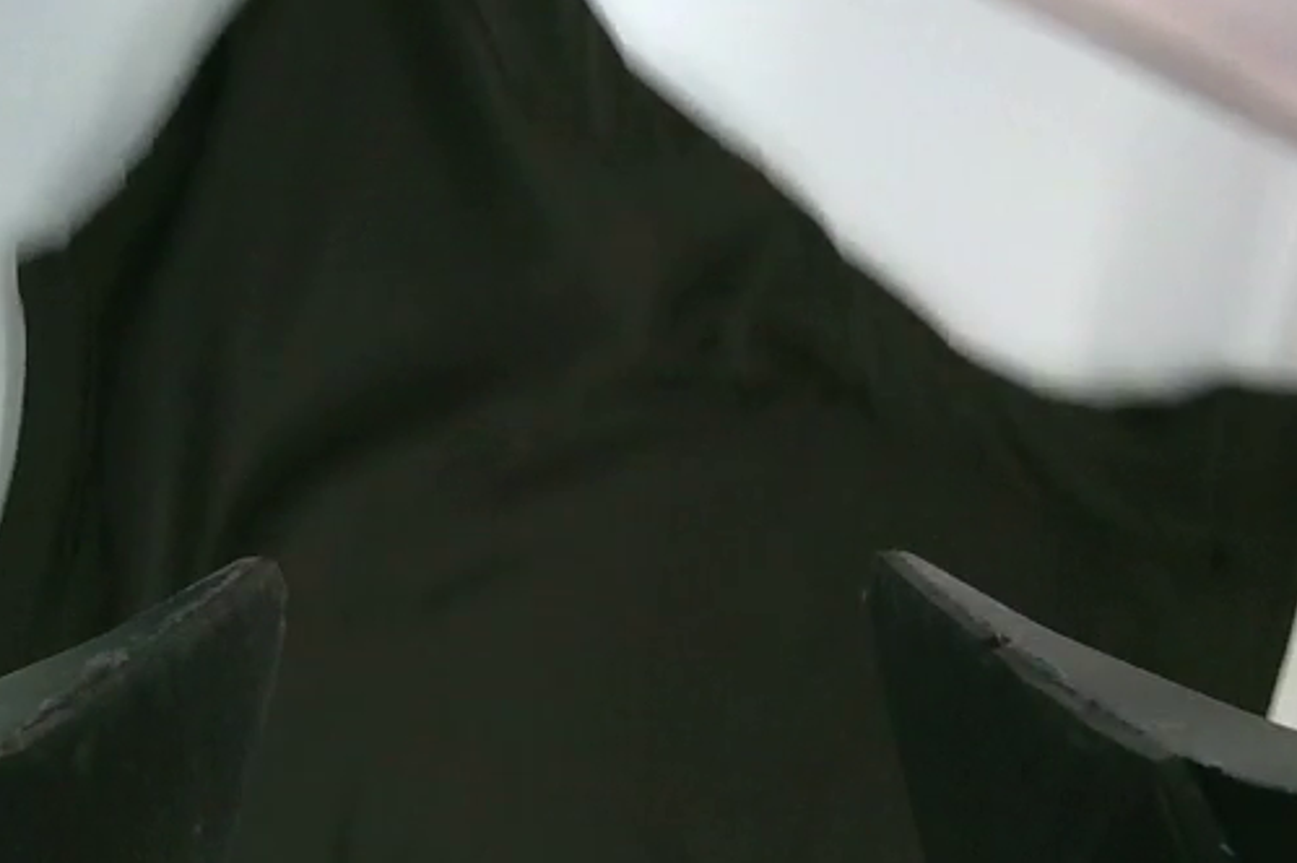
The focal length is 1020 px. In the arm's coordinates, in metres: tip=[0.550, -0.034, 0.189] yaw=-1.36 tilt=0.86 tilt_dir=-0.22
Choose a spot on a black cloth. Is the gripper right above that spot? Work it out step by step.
Black cloth: pixel (432, 321)
Where the gripper would land: (333, 460)
Offset right in the picture ≈ 0.031 m
Offset up in the picture ≈ 0.040 m
Picture right, in the arm's axes = (cos(yaw), sin(yaw)) = (cos(-1.36), sin(-1.36)) = (0.209, -0.978)
Picture up, in the arm's axes = (-sin(yaw), cos(yaw)) = (0.978, 0.209)
Move = offset right * picture right + offset up * picture up = 0.031 * (0.209, -0.978) + 0.040 * (0.978, 0.209) = (0.046, -0.022) m
Goal = tip + move = (0.550, -0.034) + (0.046, -0.022) = (0.596, -0.056) m
Length of the move = sqrt(0.046^2 + (-0.022)^2) = 0.051 m
Lined up (within 0.02 m)? 0.051 >= 0.02, so no
